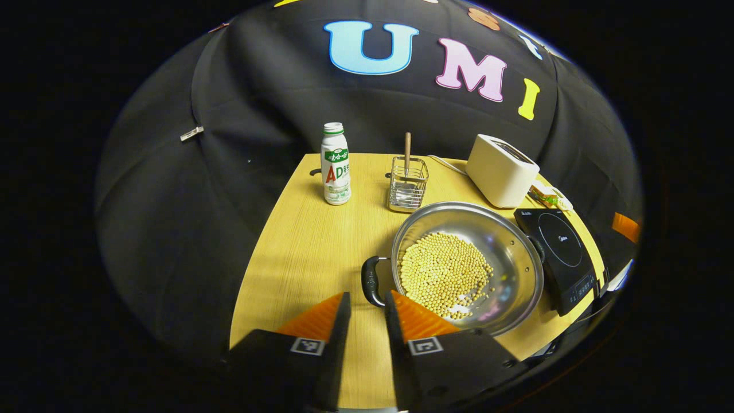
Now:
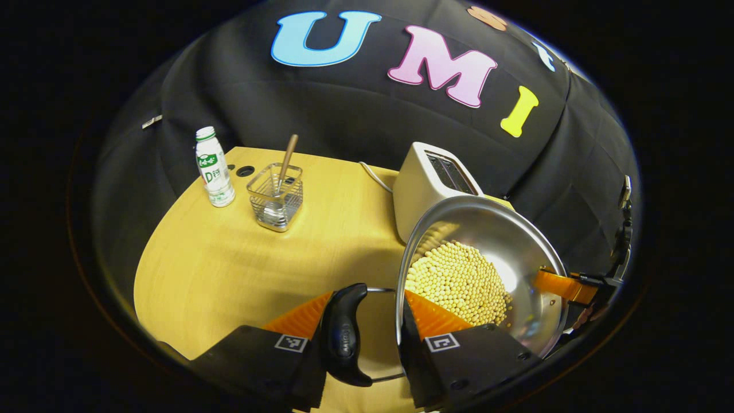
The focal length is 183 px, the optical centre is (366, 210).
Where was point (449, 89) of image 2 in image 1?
[480, 90]
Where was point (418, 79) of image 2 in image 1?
[458, 84]
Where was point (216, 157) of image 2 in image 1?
[348, 152]
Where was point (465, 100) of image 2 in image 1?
[492, 97]
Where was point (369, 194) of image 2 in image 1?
[452, 178]
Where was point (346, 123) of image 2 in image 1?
[409, 124]
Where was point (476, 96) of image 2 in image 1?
[499, 93]
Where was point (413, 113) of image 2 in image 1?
[458, 111]
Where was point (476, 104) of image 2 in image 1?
[499, 99]
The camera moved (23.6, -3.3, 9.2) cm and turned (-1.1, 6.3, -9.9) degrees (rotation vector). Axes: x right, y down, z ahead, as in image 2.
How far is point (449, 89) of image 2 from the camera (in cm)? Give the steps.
Match in image 1: (480, 90)
Lens distortion: too large to triangulate
Estimated depth: about 45.9 cm
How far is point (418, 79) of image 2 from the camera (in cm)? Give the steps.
Match in image 1: (458, 84)
Lens distortion: too large to triangulate
Estimated depth: about 44.1 cm
